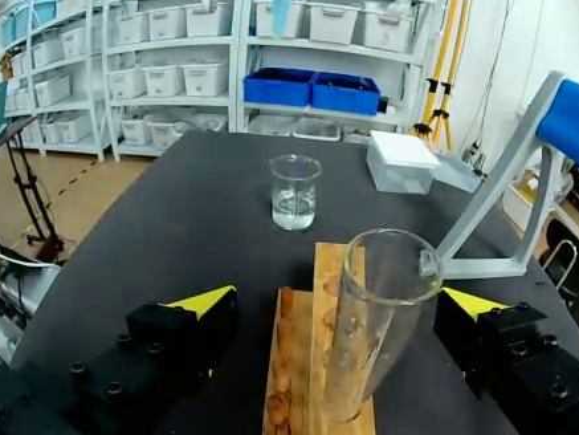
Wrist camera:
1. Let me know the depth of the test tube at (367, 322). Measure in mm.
About 64 mm
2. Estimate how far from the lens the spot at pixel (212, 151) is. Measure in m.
About 0.565 m
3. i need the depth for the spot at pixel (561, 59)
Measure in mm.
About 1377 mm
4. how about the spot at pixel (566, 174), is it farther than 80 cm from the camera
Yes
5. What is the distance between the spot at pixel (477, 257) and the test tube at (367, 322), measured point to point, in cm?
About 36.8 cm
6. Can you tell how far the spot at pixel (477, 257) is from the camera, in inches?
About 13.1 in
